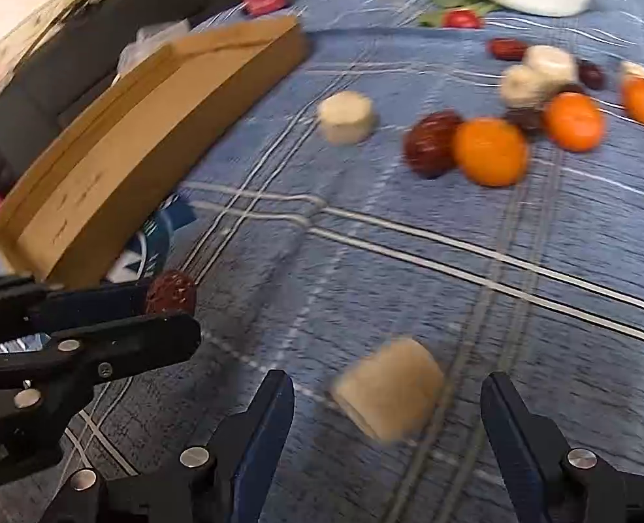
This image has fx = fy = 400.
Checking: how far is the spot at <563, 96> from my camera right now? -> ~174 millimetres
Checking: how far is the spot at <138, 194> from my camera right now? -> ~236 millimetres
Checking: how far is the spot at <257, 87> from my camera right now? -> ~297 millimetres
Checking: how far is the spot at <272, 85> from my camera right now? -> ~311 millimetres
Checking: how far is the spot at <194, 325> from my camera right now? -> ~134 millimetres
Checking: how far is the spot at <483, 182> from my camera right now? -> ~179 millimetres
